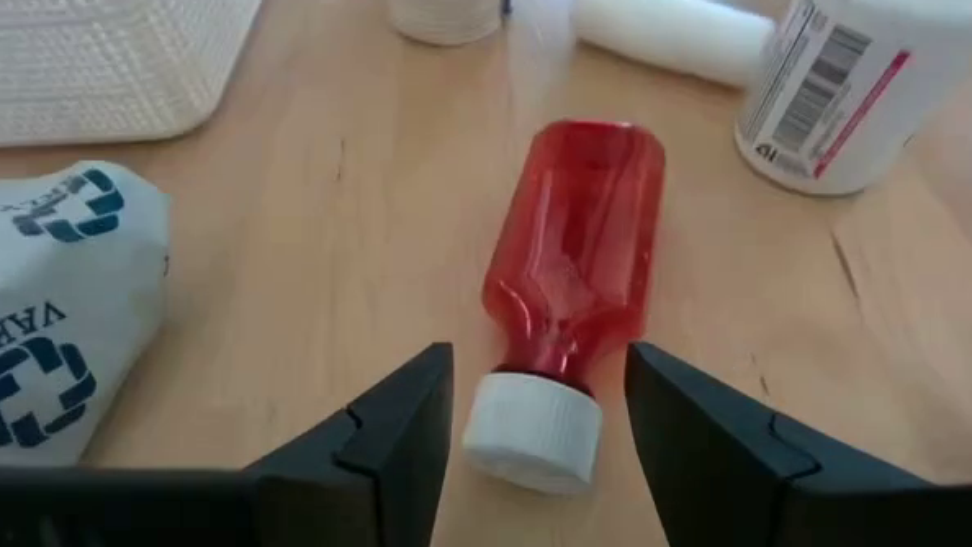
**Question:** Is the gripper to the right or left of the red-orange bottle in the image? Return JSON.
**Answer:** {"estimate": "left"}

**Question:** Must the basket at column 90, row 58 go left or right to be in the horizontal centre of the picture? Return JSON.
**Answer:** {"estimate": "right"}

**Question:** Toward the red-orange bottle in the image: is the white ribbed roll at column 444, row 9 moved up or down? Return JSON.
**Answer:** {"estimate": "down"}

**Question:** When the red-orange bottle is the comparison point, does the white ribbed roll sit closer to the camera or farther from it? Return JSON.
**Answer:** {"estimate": "farther"}

